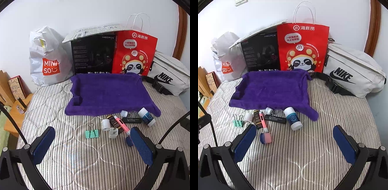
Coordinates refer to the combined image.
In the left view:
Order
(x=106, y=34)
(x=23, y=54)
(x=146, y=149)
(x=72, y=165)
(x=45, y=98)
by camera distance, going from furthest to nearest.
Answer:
(x=23, y=54), (x=45, y=98), (x=106, y=34), (x=72, y=165), (x=146, y=149)

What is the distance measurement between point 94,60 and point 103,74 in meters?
0.081

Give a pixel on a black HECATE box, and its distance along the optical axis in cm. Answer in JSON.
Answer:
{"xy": [93, 54], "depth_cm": 41.0}

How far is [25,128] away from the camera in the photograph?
268 mm

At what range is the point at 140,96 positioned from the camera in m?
0.388

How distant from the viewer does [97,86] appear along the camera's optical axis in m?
0.426

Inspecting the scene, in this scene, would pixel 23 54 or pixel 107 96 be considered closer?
pixel 107 96

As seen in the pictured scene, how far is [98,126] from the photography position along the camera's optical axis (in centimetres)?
29.4

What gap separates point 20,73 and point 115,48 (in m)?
0.701

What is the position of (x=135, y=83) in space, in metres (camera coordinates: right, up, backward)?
(0.216, 0.061, -0.437)

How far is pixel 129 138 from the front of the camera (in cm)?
24.2

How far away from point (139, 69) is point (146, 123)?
0.314m

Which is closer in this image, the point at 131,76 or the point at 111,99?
the point at 111,99

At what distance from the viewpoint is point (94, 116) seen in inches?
12.61

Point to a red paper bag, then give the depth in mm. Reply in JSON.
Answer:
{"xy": [134, 54], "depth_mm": 395}

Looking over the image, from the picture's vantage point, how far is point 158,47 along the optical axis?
43.7 cm

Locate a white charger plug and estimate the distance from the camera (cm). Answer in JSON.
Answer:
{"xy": [113, 132], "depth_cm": 25.3}

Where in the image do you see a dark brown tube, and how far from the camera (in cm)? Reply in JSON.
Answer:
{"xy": [115, 124], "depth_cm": 28.8}

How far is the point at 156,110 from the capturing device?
307 millimetres

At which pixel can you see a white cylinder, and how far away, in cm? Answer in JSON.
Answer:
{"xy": [105, 124], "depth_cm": 27.3}

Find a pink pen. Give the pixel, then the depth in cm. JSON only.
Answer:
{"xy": [122, 125], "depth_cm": 28.0}

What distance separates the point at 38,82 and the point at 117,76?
0.428 meters

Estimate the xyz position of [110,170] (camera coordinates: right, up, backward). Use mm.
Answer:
(45, -214, -187)
